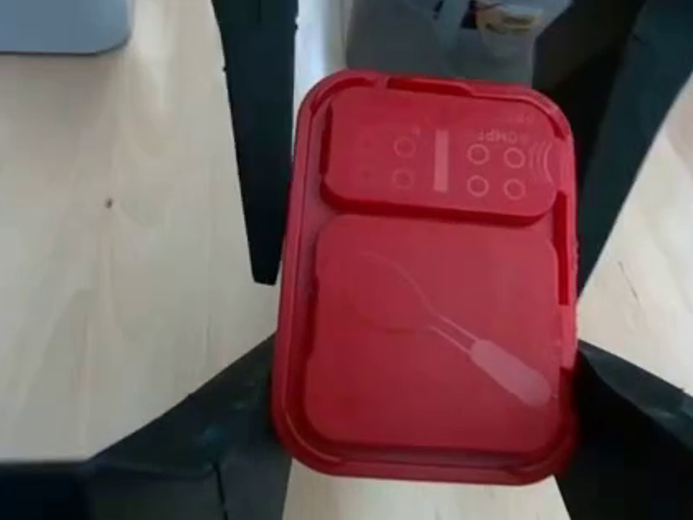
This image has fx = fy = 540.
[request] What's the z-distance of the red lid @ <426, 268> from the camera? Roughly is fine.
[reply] 3 in
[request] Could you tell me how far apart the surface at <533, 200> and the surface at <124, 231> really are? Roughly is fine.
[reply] 8 in
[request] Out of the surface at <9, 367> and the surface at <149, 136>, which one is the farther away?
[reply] The surface at <149, 136>
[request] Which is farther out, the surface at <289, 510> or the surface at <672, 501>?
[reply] The surface at <289, 510>
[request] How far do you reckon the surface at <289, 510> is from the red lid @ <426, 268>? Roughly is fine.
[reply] 6 in
